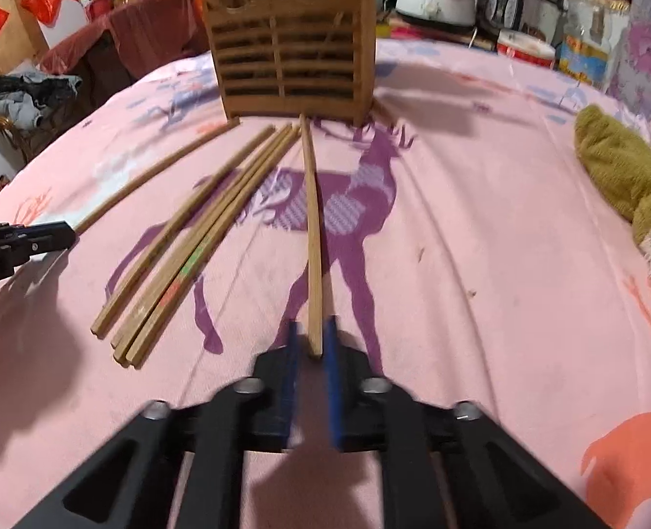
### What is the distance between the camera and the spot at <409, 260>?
~14.4 cm

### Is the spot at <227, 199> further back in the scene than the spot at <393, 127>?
nope

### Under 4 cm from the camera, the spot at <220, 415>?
nope

